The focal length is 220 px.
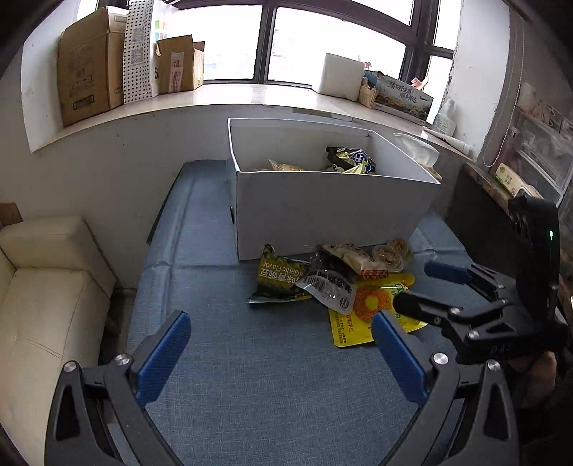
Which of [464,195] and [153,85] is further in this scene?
[464,195]

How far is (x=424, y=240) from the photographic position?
0.346 metres

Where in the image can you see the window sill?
[222,97]

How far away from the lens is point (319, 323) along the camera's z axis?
0.732ft

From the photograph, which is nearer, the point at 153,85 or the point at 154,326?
the point at 154,326

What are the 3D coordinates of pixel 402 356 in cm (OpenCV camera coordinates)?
(4.9, 4.5, 7.3)

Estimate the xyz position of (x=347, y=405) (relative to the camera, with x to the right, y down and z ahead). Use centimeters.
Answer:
(6.1, 14.9, 16.3)

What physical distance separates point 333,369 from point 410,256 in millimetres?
200

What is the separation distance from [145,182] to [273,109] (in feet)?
1.143

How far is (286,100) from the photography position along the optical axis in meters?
0.444

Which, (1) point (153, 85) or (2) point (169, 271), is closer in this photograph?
(2) point (169, 271)

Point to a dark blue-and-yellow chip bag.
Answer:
[353,160]

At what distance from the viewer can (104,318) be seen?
1.833 feet

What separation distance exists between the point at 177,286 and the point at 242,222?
10.5 centimetres

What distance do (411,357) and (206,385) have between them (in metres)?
0.174

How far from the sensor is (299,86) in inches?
30.32

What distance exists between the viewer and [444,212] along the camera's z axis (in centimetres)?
68.3

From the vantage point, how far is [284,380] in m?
0.178

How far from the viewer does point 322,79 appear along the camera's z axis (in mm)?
625
